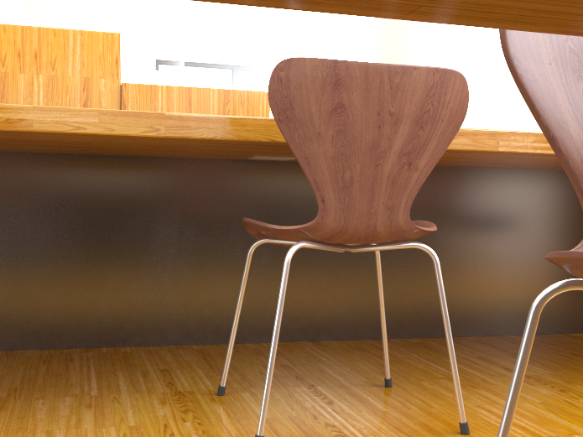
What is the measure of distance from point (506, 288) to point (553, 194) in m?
0.36

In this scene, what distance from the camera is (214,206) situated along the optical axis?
7.27 feet

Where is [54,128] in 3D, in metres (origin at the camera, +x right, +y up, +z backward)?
(-0.44, 0.17, -1.39)

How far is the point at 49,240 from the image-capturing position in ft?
6.84

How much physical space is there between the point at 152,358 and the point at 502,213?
49.0 inches

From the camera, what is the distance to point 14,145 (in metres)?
1.79

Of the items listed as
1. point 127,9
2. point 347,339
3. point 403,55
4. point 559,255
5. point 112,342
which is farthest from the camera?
point 127,9

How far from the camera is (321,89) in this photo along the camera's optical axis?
4.34ft

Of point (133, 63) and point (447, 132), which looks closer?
point (447, 132)

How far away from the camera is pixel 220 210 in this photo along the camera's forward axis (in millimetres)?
2220

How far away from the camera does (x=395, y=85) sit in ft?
4.45

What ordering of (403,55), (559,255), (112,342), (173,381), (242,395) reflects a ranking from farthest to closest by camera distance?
(403,55) → (112,342) → (173,381) → (242,395) → (559,255)

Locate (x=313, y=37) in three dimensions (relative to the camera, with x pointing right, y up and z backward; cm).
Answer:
(21, 175, -723)

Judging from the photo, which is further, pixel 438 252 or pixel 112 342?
pixel 438 252

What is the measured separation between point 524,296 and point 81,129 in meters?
1.68

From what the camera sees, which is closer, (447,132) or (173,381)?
(447,132)

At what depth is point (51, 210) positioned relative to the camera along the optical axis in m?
2.08

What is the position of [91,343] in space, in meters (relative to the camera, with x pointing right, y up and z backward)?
(-0.58, -0.36, -2.13)

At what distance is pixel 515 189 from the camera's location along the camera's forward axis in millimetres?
2496

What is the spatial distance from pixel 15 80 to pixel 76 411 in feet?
3.91

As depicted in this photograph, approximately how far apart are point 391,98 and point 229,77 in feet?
19.1

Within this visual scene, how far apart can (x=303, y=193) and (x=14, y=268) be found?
0.87 m

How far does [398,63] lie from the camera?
278 cm
